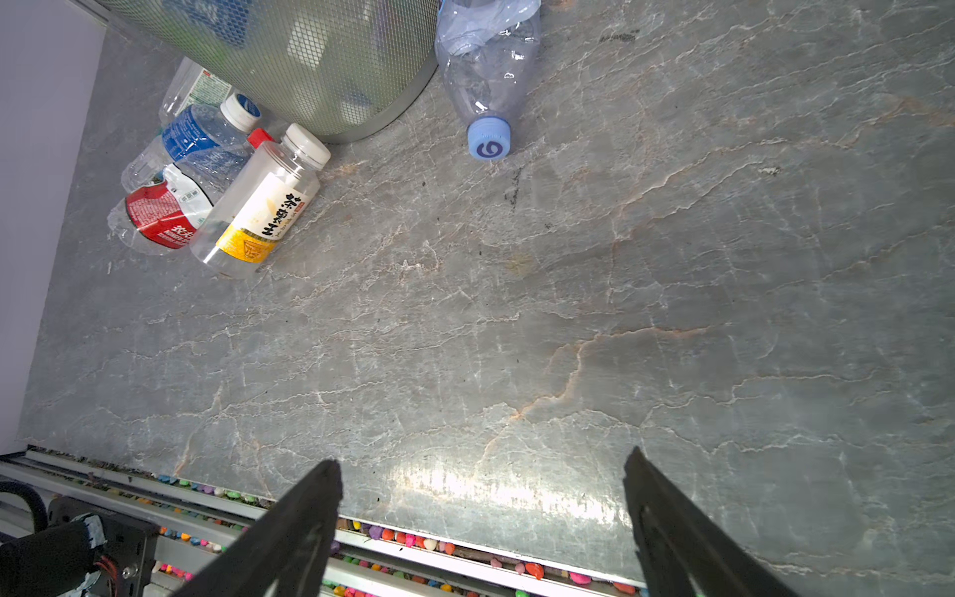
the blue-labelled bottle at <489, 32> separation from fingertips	28.8cm
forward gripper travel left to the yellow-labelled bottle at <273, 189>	25.0cm
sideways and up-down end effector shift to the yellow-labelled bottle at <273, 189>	18.7cm to the left, 2.5cm up
